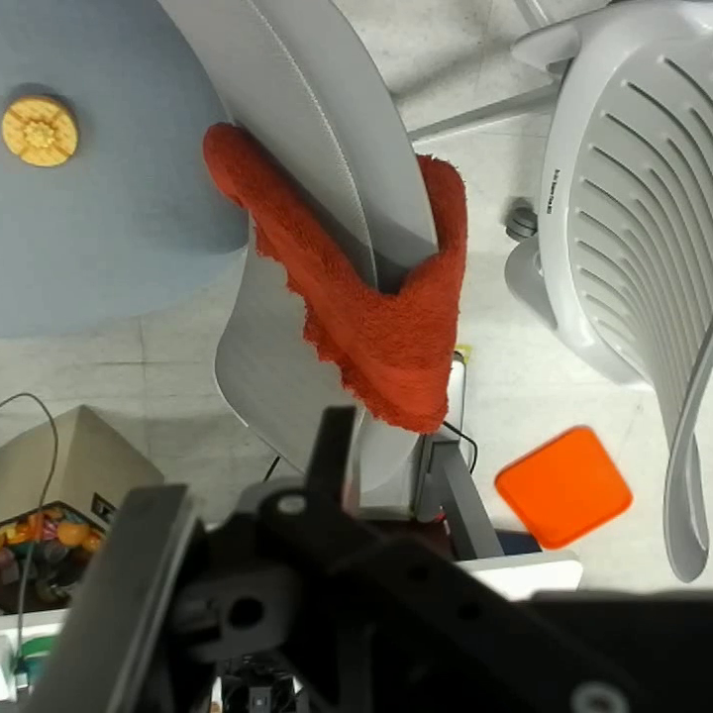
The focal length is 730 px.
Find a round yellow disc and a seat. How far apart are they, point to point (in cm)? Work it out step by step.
Round yellow disc: at (42, 131), depth ≈ 76.1 cm
Seat: at (114, 218), depth ≈ 84.8 cm
Difference in the image plane ≈ 8.4 cm
Depth difference = 84.8 − 76.1 = 8.7 cm
Total distance = √(difference in the image plane² + depth difference²) = √(8.4² + 8.7²) = 12.1 cm
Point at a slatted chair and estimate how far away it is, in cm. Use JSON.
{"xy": [659, 188], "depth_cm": 70.0}
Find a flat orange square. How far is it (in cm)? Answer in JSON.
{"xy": [564, 488], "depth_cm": 198.5}
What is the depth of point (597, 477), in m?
1.99
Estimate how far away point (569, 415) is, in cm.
187.3
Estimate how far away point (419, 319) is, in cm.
49.1
